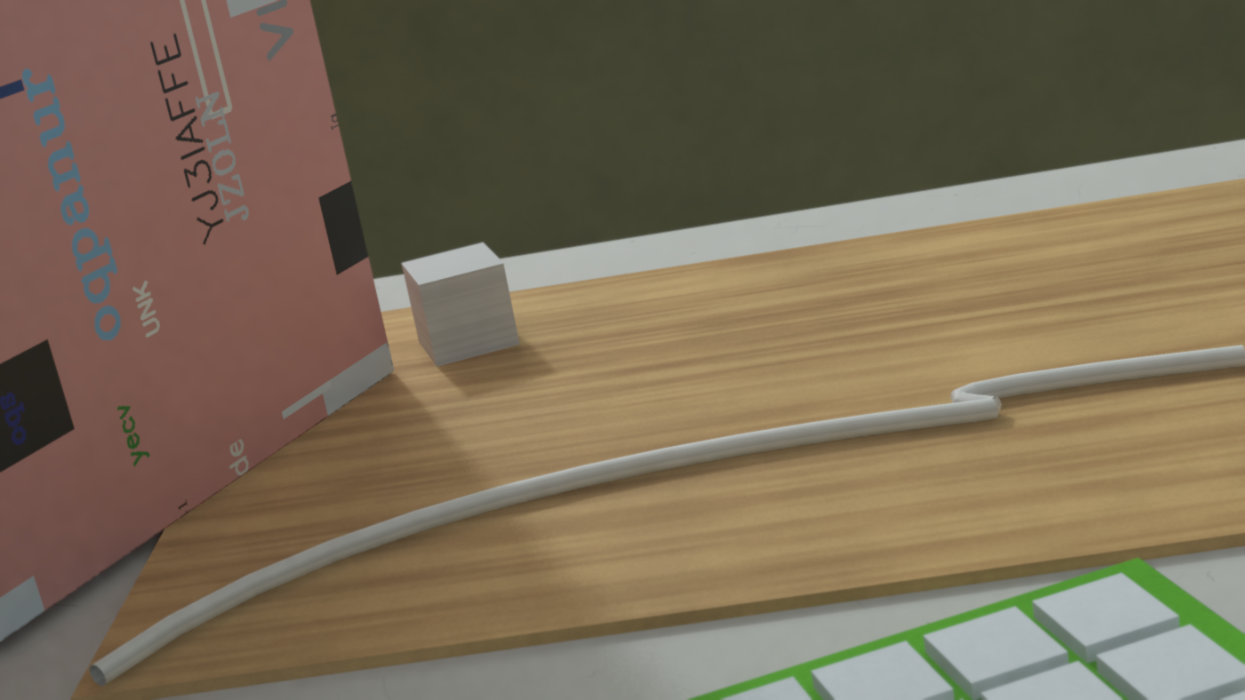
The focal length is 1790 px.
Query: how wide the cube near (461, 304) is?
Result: ~2.6 cm
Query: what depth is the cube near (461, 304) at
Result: ~46.6 cm
